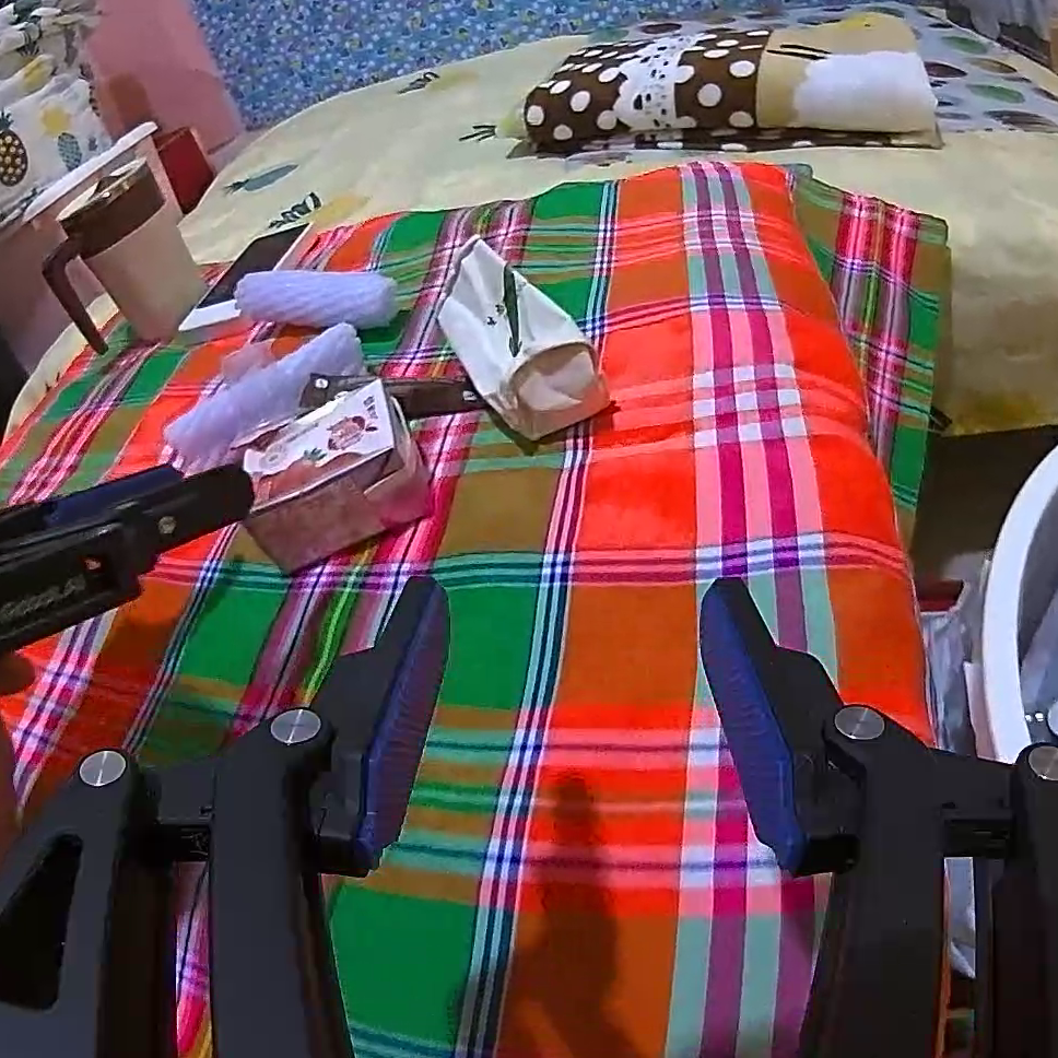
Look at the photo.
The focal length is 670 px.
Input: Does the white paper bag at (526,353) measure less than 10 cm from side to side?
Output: Yes.
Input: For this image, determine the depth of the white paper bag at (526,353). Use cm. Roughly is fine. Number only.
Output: 25
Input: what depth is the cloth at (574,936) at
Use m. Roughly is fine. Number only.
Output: 0.13
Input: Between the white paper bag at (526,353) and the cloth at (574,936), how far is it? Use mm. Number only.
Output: 196
